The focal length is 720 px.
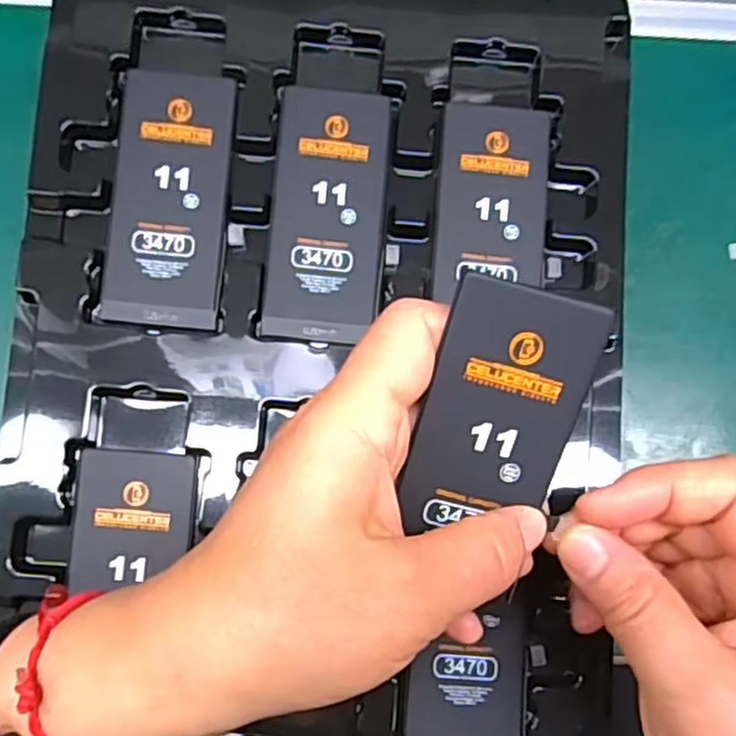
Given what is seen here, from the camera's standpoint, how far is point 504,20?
0.30 meters

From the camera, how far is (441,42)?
0.30 meters

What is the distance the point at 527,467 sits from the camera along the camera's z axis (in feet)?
0.67

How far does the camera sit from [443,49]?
0.30 meters

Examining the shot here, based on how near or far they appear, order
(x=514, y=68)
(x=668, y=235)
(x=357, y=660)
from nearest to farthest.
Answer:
(x=357, y=660) → (x=514, y=68) → (x=668, y=235)

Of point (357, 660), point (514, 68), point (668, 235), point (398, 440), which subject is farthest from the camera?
point (668, 235)

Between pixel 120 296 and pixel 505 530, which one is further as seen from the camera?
pixel 120 296

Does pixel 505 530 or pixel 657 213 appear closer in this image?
pixel 505 530

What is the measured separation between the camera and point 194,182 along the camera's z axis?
0.939ft

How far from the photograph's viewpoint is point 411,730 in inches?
9.63

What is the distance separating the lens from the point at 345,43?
0.30 metres

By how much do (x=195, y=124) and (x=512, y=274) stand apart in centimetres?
13.6

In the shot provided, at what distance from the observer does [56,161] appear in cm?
28.3

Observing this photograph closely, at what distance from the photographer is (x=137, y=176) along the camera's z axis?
0.28m

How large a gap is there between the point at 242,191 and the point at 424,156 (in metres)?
0.07

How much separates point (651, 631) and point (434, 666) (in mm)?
92

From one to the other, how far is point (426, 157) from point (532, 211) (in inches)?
1.83

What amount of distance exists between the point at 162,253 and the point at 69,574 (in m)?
0.12

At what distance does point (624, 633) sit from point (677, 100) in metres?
0.27

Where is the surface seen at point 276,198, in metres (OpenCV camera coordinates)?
(-0.034, -0.063, 0.285)

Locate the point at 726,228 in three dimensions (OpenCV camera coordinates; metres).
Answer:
(0.172, -0.064, 0.349)

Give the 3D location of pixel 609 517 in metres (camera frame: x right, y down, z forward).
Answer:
(0.069, 0.043, 0.198)

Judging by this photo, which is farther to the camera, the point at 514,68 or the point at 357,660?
the point at 514,68
